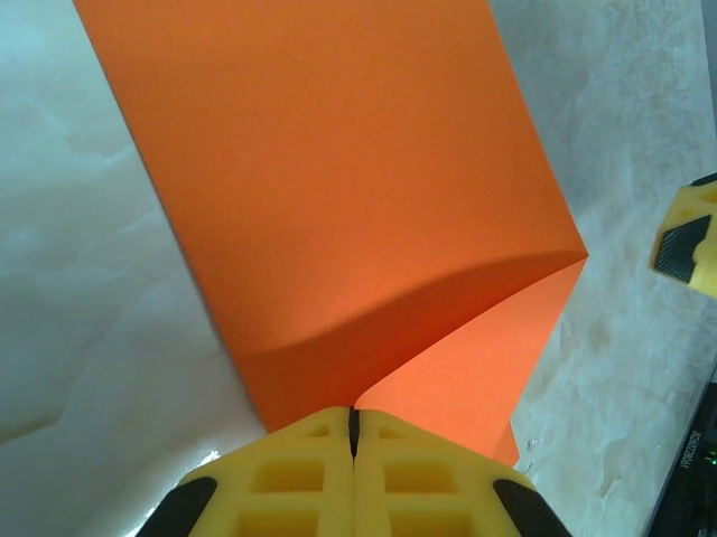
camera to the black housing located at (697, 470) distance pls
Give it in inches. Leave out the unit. 13.1
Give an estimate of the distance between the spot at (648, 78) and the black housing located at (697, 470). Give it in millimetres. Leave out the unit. 294
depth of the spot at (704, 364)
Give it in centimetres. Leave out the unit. 39.0
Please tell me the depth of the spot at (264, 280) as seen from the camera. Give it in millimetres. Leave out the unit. 113
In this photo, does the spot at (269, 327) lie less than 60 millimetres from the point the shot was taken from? nope
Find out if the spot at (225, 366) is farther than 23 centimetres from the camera nope
